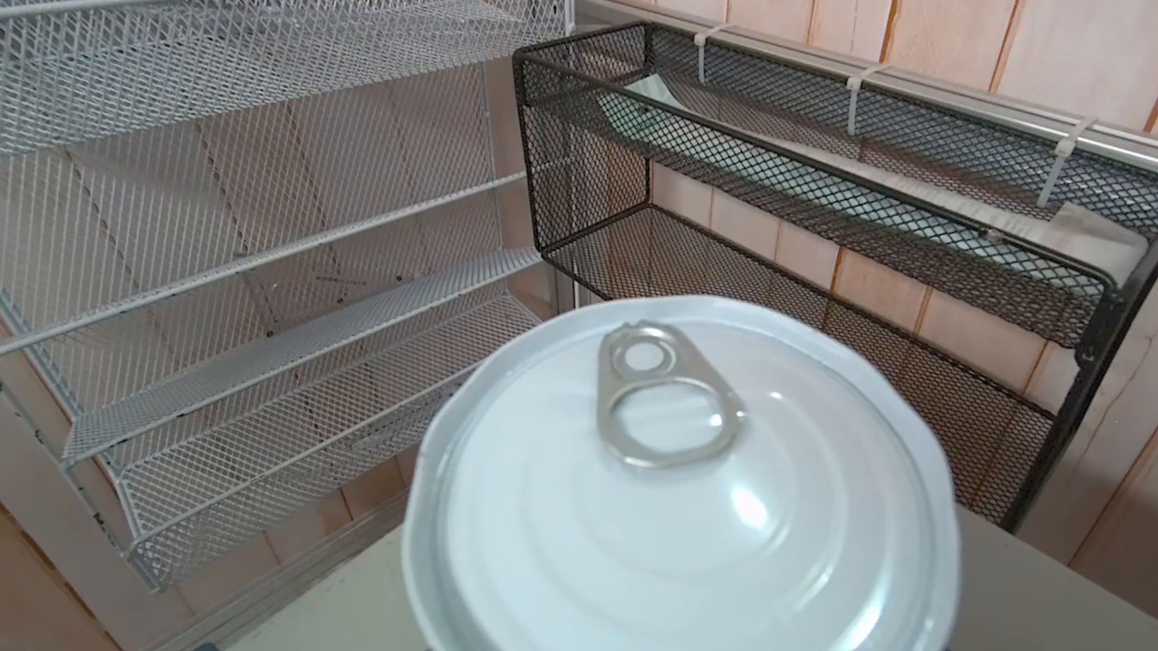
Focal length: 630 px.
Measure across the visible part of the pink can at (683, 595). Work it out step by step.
True size ≈ 6.6 cm
Opposite edges: (409, 595), (959, 595)
Size in pixels = 959 − 409 = 550 px
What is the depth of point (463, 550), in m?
0.082
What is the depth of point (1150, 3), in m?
0.281
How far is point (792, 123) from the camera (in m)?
0.377
